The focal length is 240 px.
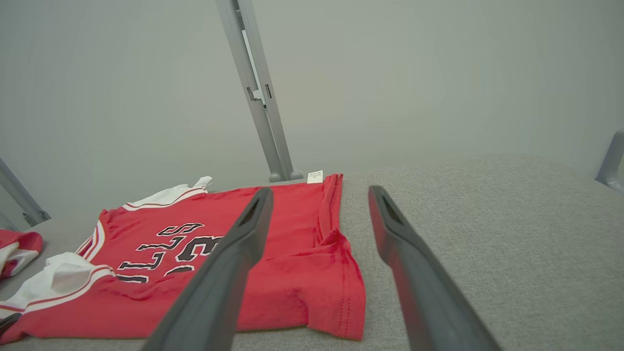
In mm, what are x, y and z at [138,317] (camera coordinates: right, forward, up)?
(-165, 221, -134)

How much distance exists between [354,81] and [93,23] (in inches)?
27.11

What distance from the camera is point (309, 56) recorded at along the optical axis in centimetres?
59.0

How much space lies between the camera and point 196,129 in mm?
713

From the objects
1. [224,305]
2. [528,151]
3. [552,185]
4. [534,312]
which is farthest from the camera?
[528,151]

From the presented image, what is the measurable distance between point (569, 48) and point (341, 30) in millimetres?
538

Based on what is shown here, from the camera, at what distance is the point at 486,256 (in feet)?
0.744

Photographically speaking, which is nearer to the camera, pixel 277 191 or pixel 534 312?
pixel 534 312

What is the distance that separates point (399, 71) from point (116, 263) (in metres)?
0.660

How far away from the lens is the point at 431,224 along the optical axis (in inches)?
10.79

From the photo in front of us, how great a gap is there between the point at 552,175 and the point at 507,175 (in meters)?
0.062

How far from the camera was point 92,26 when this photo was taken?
0.590 meters

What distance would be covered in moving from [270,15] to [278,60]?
9.7 cm

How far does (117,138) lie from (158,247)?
630mm

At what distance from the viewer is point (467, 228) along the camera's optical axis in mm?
261

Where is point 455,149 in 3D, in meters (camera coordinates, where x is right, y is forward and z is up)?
(0.402, 0.676, 0.072)

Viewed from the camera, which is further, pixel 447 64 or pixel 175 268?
pixel 447 64

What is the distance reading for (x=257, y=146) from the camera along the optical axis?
0.725 metres

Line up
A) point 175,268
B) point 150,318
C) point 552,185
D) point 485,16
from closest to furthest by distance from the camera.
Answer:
point 150,318 < point 175,268 < point 552,185 < point 485,16

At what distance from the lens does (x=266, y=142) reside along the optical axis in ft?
2.355

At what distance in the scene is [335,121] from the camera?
2.176 feet

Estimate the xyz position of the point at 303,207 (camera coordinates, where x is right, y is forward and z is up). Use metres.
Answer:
(-0.012, 0.342, -0.046)

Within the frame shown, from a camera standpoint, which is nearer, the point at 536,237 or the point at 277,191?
the point at 536,237
